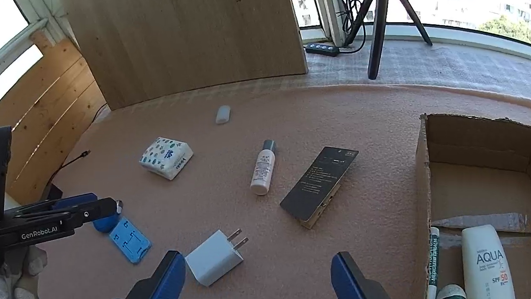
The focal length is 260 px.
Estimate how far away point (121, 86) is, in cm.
55.5
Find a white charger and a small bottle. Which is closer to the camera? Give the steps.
White charger: pixel (217, 255), depth ≈ 23.5 cm
Small bottle: pixel (261, 179), depth ≈ 27.8 cm
Depths: 23.5 < 27.8
Answer: white charger
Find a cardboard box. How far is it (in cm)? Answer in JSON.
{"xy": [468, 192], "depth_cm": 19.5}
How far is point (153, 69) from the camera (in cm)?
49.3
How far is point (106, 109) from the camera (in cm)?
65.6
